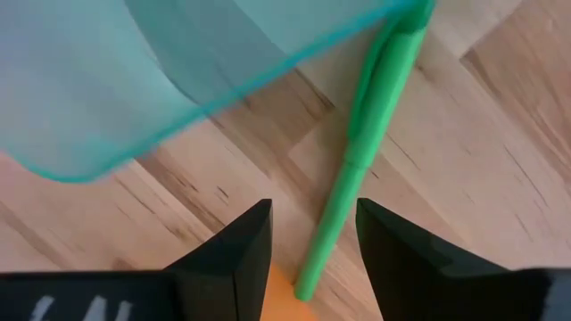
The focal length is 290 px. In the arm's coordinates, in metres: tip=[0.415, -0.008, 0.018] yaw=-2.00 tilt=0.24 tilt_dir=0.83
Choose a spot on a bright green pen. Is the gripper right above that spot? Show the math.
Bright green pen: pixel (357, 160)
Going straight down, the gripper lands at: (327, 188)
Offset right in the picture ≈ 0.012 m
Offset up in the picture ≈ 0.015 m
Picture right, in the arm's axes = (cos(yaw), sin(yaw)) = (cos(-2.00), sin(-2.00)) = (-0.416, -0.909)
Picture up, in the arm's axes = (-sin(yaw), cos(yaw)) = (0.909, -0.416)
Move = offset right · picture right + offset up · picture up = 0.012 · (-0.416, -0.909) + 0.015 · (0.909, -0.416) = (0.009, -0.017) m
Goal = tip + move = (0.415, -0.008) + (0.009, -0.017) = (0.424, -0.025) m
Distance to move = √(0.009² + (-0.017)²) = 0.019 m
Lined up (within 0.02 m)? 0.019 < 0.02, so yes
